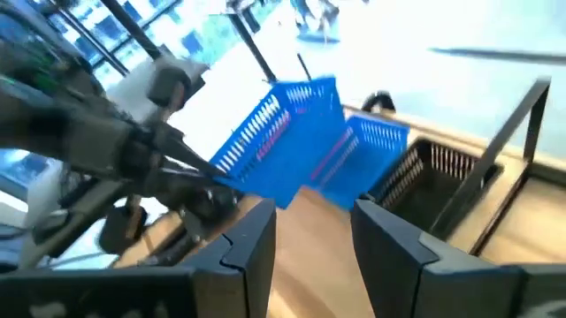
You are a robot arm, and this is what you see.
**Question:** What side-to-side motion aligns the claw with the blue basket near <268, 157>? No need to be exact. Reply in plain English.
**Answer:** 39 mm to the left to line up with the blue basket near <268, 157>.

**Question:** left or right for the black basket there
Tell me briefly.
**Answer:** Right, that's it.

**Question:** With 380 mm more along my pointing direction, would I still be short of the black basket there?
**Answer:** No

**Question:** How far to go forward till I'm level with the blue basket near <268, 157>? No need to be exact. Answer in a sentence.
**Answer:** I'd say 260 mm.

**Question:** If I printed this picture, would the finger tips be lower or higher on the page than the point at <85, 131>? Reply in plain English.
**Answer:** In the picture, the finger tips appear lower than the point at <85, 131>.

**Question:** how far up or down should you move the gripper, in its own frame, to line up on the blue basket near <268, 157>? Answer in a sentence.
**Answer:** The up/down offset of the blue basket near <268, 157> from the tool axis, in the gripper frame, is 75 mm down.

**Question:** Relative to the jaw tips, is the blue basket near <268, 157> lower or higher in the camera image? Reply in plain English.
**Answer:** In the camera image, the blue basket near <268, 157> appears higher than the jaw tips.

